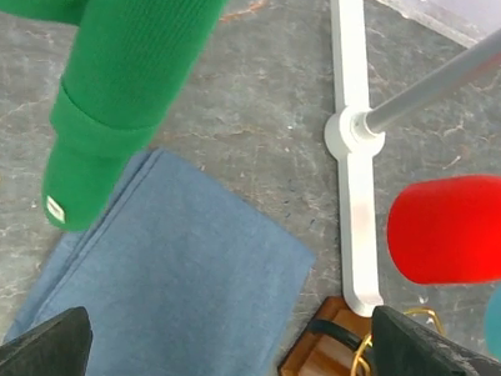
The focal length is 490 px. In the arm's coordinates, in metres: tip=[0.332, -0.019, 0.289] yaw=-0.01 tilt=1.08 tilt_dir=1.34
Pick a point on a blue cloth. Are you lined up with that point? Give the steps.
Blue cloth: pixel (188, 279)
Where the gripper would land if lowered vertically: (110, 327)
Offset right in the picture ≈ 0.064 m
Offset up in the picture ≈ 0.041 m
Picture right, in the arm's axes = (cos(yaw), sin(yaw)) = (cos(-0.01), sin(-0.01)) = (1.000, -0.010)
Picture up, in the arm's axes = (-sin(yaw), cos(yaw)) = (0.010, 1.000)
Move = offset right × picture right + offset up × picture up = 0.064 × (1.000, -0.010) + 0.041 × (0.010, 1.000) = (0.064, 0.040) m
Goal = tip + move = (0.332, -0.019) + (0.064, 0.040) = (0.396, 0.021) m
Length of the move = √(0.064² + 0.040²) = 0.075 m
Lined up (within 0.02 m)? 0.075 ≥ 0.02, so no
